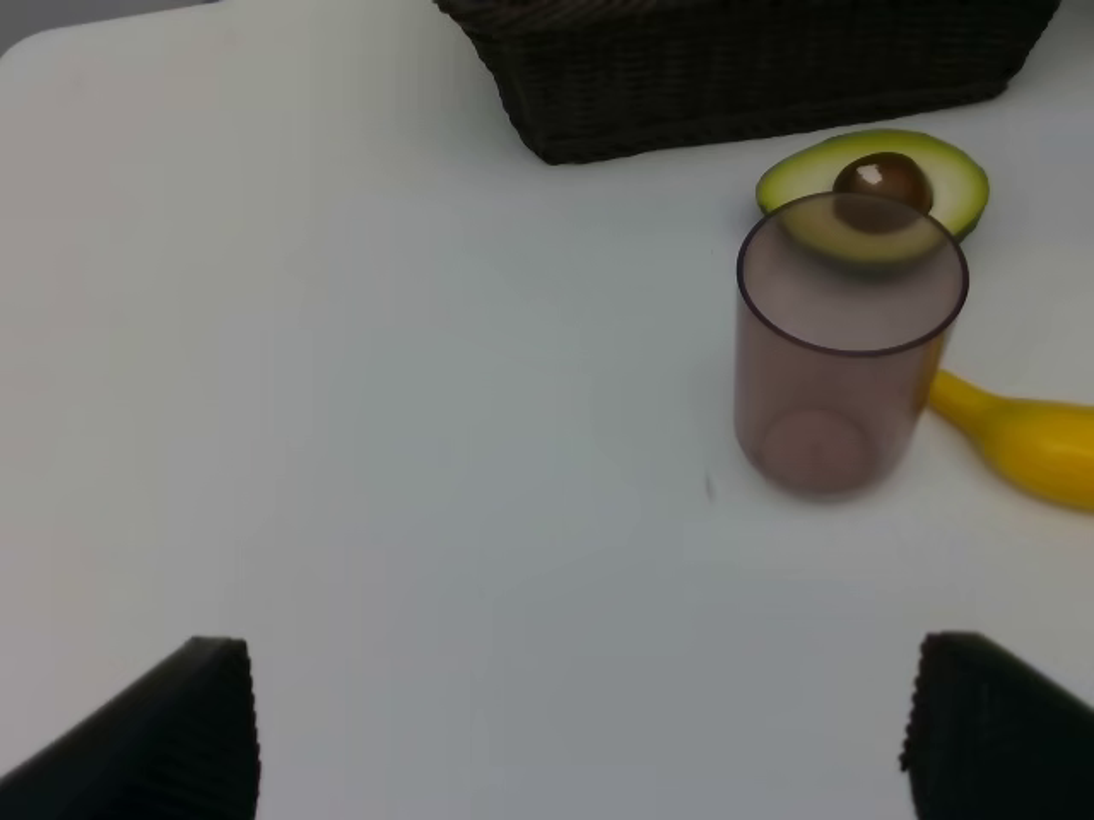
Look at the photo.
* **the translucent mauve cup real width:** 0.06 metres
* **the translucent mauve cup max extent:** 0.10 metres
